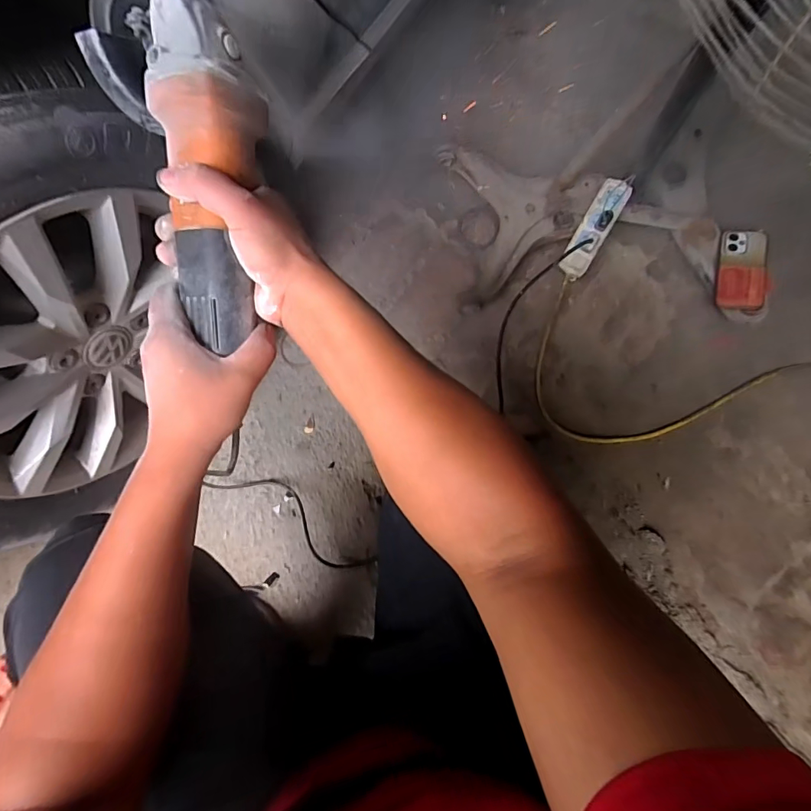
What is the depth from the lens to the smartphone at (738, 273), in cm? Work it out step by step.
Edges: (742, 230), (742, 313)
Real size across the line of sight ~ 15.1 cm
Size in the image = 313 - 230 = 83 px
Focal length ~ 450 px
Distance from the camera = focal length * real size / size in the image = 450 * 15.1 / 83 = 81.9 cm
